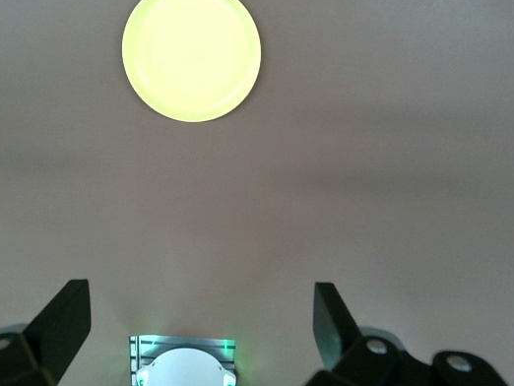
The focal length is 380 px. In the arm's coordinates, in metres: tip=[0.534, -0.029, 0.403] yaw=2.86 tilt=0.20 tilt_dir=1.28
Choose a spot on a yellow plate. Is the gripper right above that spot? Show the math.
Yellow plate: pixel (192, 45)
Going straight down, the gripper lands at: (220, 107)
Error right in the image ≈ -0.037 m
Error up in the image ≈ 0.084 m
Image right, in the arm's axes = (cos(yaw), sin(yaw)) = (cos(2.86), sin(2.86)) = (-0.961, 0.278)
Image up, in the arm's axes = (-sin(yaw), cos(yaw)) = (-0.278, -0.961)
Move = error right × image right + error up × image up = -0.037 × (-0.961, 0.278) + 0.084 × (-0.278, -0.961) = (0.012, -0.091) m
Target = tip + move = (0.534, -0.029) + (0.012, -0.091) = (0.546, -0.120) m
Length of the move = √(0.012² + (-0.091)²) = 0.092 m
Lined up (within 0.02 m)? 0.092 ≥ 0.02, so no
